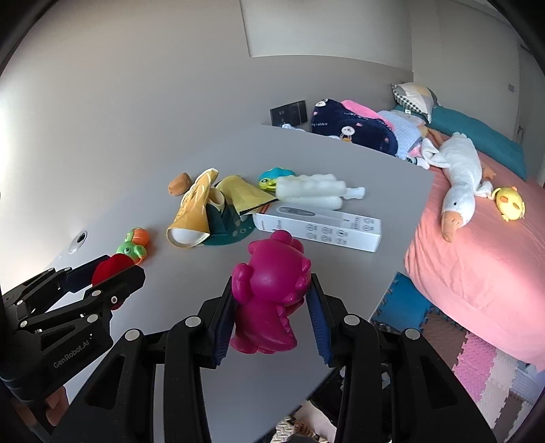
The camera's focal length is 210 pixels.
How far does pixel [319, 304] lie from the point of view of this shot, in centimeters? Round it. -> 9 cm
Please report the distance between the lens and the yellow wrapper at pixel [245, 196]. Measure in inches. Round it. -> 10 in
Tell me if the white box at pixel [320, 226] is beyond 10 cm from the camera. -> yes
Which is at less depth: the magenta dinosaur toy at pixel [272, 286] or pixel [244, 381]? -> the magenta dinosaur toy at pixel [272, 286]
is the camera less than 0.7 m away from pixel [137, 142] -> yes
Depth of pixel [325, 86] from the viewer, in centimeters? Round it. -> 68 cm
